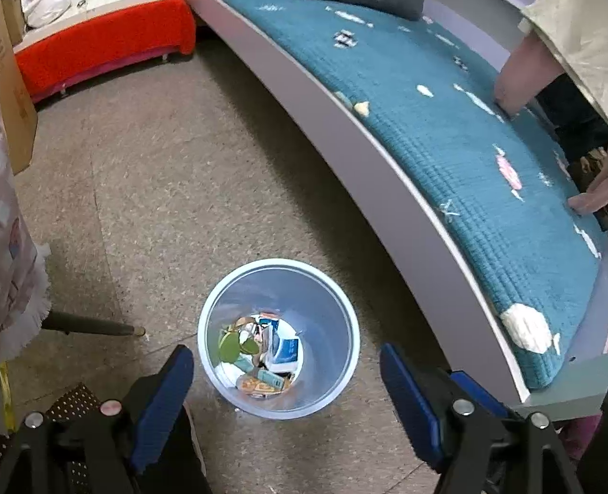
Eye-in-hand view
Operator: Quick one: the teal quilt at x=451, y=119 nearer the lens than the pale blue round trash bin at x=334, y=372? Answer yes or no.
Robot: No
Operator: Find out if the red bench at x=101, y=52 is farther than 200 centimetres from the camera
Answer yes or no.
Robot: No
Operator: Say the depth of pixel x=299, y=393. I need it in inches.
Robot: 19.8 inches
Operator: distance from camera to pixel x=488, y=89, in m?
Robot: 0.782 metres
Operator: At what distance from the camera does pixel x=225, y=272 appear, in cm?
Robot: 70.9 centimetres
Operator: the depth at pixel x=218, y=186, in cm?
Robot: 82.0 centimetres
